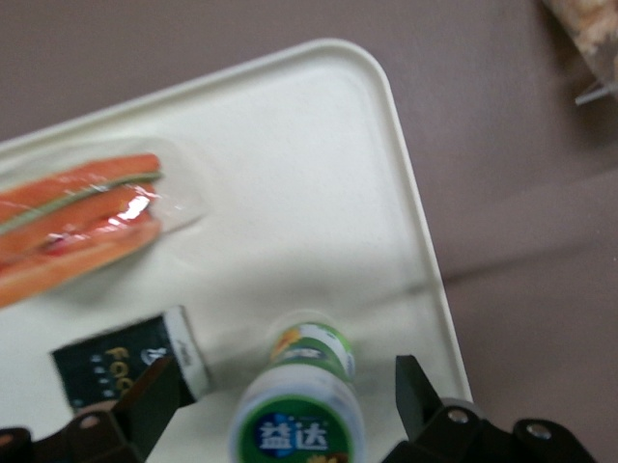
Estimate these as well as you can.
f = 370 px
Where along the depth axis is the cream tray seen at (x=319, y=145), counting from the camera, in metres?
About 0.217 metres.
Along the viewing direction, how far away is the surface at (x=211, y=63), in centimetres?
It's about 22.0 centimetres away.
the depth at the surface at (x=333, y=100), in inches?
Maybe 8.4 inches.
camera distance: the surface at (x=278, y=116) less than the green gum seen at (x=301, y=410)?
No.
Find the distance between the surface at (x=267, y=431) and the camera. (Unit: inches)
It's roughly 5.4 inches from the lens.
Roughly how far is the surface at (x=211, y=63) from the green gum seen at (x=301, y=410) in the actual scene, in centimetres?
Approximately 19.5 centimetres.
